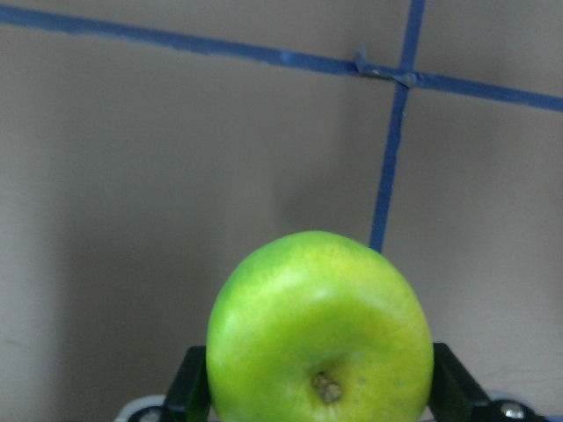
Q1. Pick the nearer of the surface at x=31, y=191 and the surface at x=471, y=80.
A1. surface at x=31, y=191

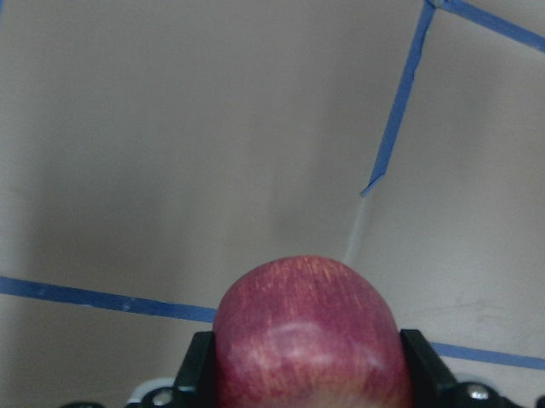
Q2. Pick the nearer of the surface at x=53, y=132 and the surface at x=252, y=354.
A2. surface at x=252, y=354

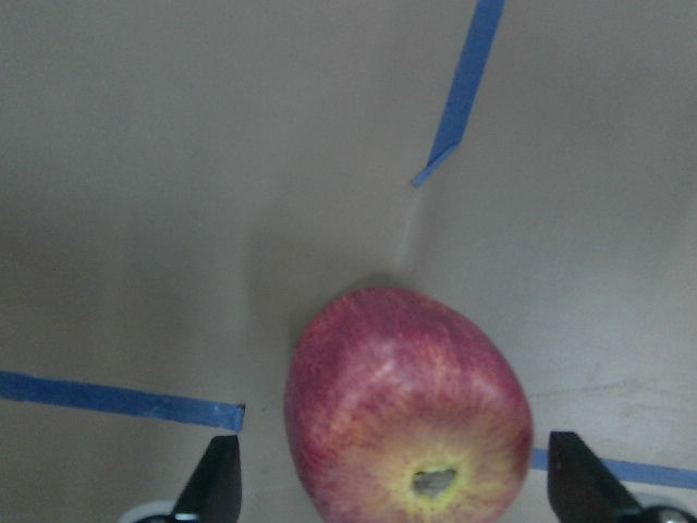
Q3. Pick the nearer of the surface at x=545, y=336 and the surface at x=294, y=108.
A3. surface at x=294, y=108

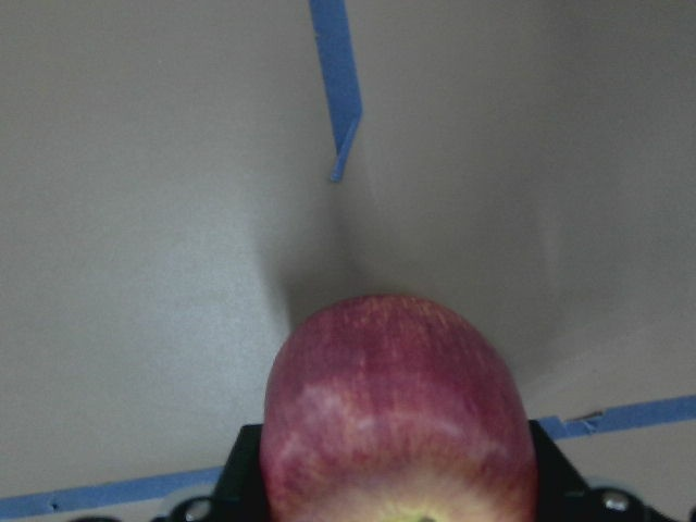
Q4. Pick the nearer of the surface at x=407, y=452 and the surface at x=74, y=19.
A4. surface at x=407, y=452

